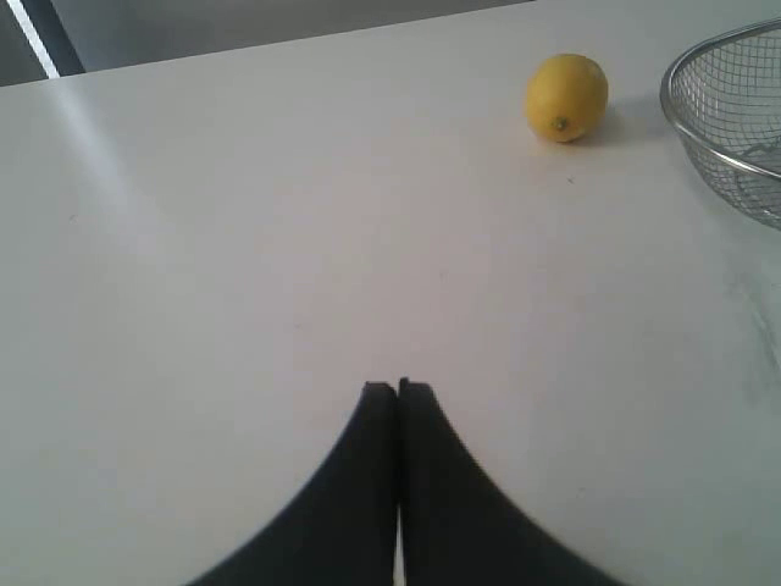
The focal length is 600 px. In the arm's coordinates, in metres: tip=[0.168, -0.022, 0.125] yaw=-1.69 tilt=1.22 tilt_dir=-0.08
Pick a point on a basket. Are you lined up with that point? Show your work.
Basket: pixel (720, 94)
Spot straight below the gripper: below the picture
Gap right in the picture: about 0.206 m
Gap up in the picture: about 0.304 m
Picture right, in the arm's axes = (cos(yaw), sin(yaw)) = (cos(-1.69), sin(-1.69)) = (-0.119, -0.993)
Picture up, in the arm's axes = (-sin(yaw), cos(yaw)) = (0.993, -0.119)
Move = gap right * picture right + gap up * picture up = 0.206 * (-0.119, -0.993) + 0.304 * (0.993, -0.119) = (0.277, -0.241) m
Goal = tip + move = (0.168, -0.022) + (0.277, -0.241) = (0.445, -0.263) m
Length of the move = sqrt(0.277^2 + (-0.241)^2) = 0.367 m
Lined up (within 0.02 m)? 0.367 >= 0.02, so no
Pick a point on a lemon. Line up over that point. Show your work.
Lemon: pixel (568, 88)
Spot straight below the gripper: below the picture
Gap right in the picture: about 0.109 m
Gap up in the picture: about 0.311 m
Picture right, in the arm's axes = (cos(yaw), sin(yaw)) = (cos(-1.69), sin(-1.69)) = (-0.119, -0.993)
Picture up, in the arm's axes = (-sin(yaw), cos(yaw)) = (0.993, -0.119)
Move = gap right * picture right + gap up * picture up = 0.109 * (-0.119, -0.993) + 0.311 * (0.993, -0.119) = (0.296, -0.145) m
Goal = tip + move = (0.168, -0.022) + (0.296, -0.145) = (0.464, -0.167) m
Length of the move = sqrt(0.296^2 + (-0.145)^2) = 0.330 m
Lined up already (within 0.02 m)? 0.330 >= 0.02, so no
